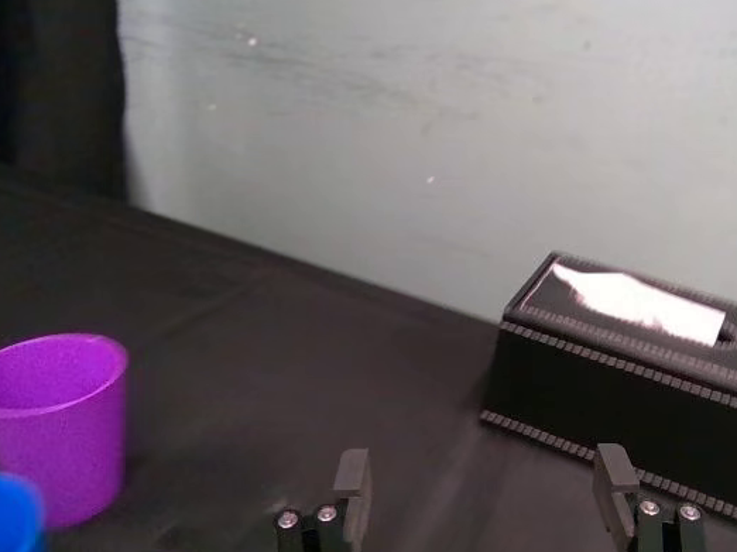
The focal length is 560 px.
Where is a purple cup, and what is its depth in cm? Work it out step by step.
Position in the image: (57, 384)
Edges: (59, 335), (59, 527)
Span in pixels = 527 - 335 = 192 px
True span ~ 9.6 cm
Depth = focal length * true span / span in pixels = 560 * 9.6 / 192 = 28.0 cm
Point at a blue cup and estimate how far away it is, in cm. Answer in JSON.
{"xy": [16, 511], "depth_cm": 20.8}
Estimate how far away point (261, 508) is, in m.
0.308
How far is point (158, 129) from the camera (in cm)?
96.6
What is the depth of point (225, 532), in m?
0.291
